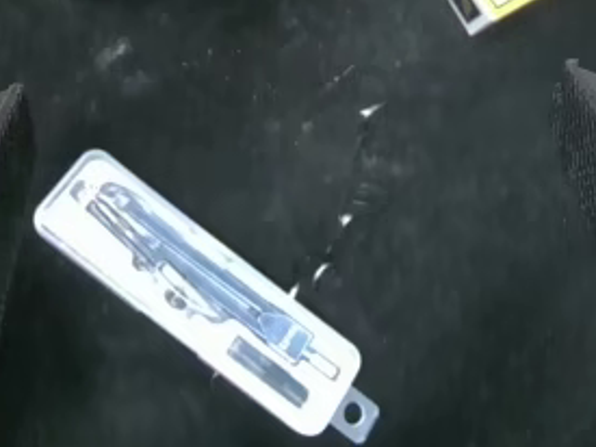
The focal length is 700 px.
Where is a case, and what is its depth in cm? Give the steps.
Location: (196, 287)
Edges: (58, 183), (345, 407)
Apparent size = sqrt((345 - 58)^2 + (407 - 183)^2) = 364 px
Actual size ≈ 12.7 cm
Distance = focal length * actual size / apparent size = 700 * 12.7 / 364 = 24.4 cm
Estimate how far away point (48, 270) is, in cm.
24.3
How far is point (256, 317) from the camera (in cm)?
24.7
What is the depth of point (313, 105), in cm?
28.9
